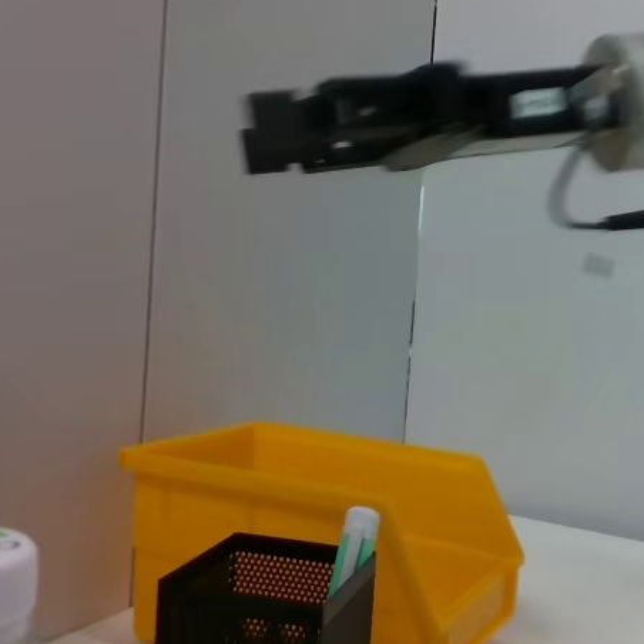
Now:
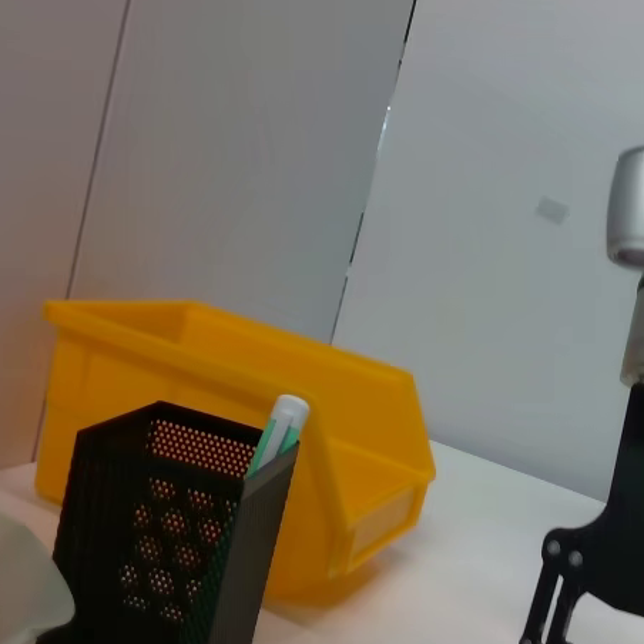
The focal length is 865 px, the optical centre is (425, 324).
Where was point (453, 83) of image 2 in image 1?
[477, 163]
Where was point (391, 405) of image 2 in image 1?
[466, 494]
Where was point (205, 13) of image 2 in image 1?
[230, 149]
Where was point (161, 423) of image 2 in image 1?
[241, 555]
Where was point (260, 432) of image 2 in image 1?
[335, 549]
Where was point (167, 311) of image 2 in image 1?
[236, 436]
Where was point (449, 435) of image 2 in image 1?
[536, 509]
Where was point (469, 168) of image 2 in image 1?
[507, 242]
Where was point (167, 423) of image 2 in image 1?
[246, 554]
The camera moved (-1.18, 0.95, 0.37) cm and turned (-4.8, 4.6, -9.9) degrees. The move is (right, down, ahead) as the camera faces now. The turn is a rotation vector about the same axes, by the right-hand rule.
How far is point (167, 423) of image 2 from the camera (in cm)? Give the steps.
Match in image 1: (246, 554)
Lens distortion: small
With the camera's turn undone = (246, 554) rotated by (4.8, -4.6, 9.9) degrees = (145, 442)
Disparity in x = 145 − 167 = -22 px
Pixels from centre = 145 − 425 = -280 px
Depth = (focal length × move right − pixels from centre × move ahead) / disparity = (865 × (-1.18) − (-280) × 0.37) / (-22) = (-1020.7 − (-103.6)) / (-22) = -917.1 / (-22) = 41.7 cm
